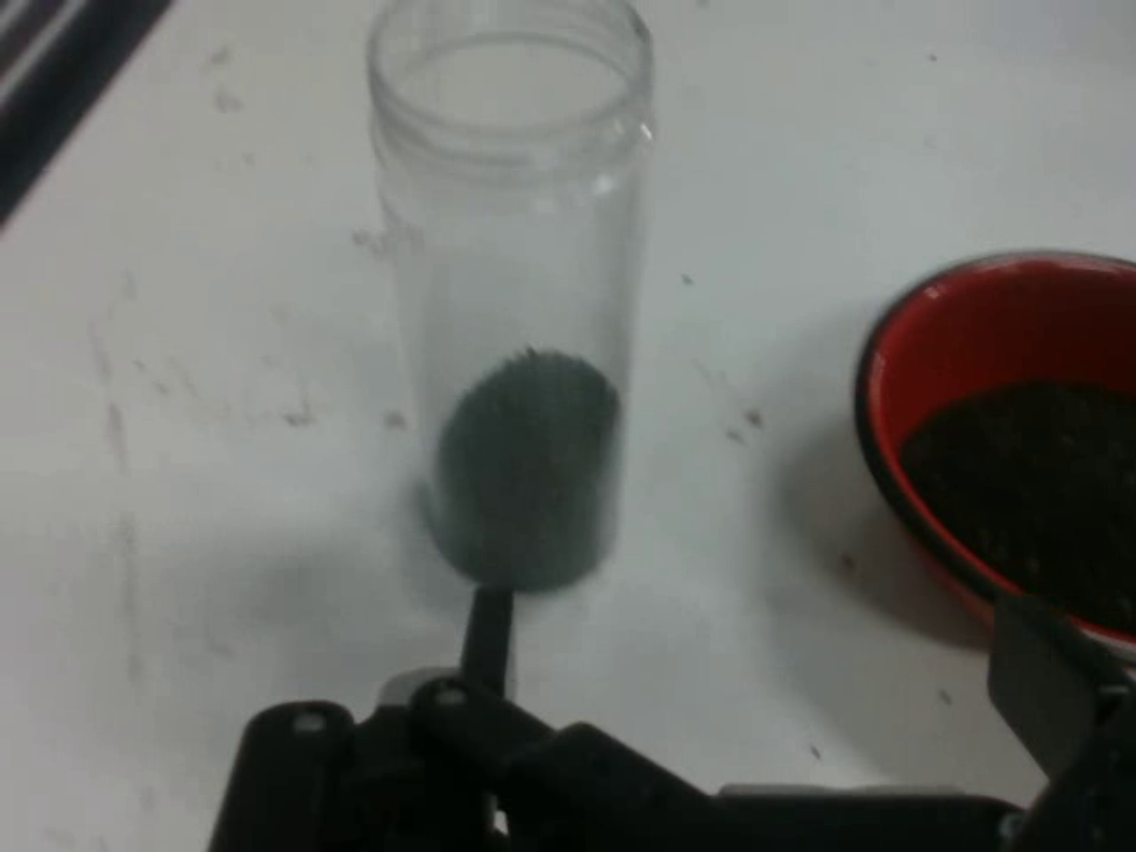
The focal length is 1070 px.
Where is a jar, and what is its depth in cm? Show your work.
Position in the image: (517, 302)
Opposite edges: (396, 296), (636, 296)
Size in pixels = 636 - 396 = 240 px
Physical size ≈ 6.0 cm
Distance = focal length · physical size / size in pixels = 1070 · 6.0 / 240 = 26.8 cm
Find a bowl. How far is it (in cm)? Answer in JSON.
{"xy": [1012, 446], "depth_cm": 35.3}
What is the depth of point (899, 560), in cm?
35.5
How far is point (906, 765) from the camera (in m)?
0.312
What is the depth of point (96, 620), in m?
0.340
